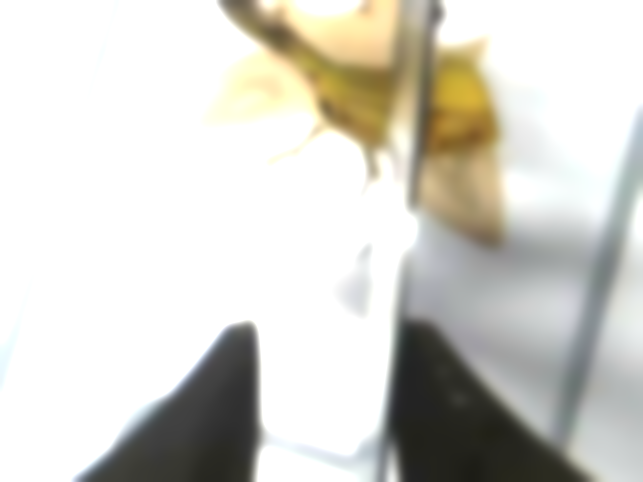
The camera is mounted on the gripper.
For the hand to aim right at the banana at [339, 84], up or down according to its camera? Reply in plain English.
Judging by the wrist camera, the tool tip reaches alignment with the banana at [339, 84] by moving up.
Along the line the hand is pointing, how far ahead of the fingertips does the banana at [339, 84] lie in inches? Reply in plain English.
The forward offset of the banana at [339, 84] from the gripper's fingertips along the gripper's axis is 5.9 inches.
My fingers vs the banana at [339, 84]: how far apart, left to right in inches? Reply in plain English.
The left/right gap between the gripper fingers and the banana at [339, 84] measures 0.2 inches to the right.
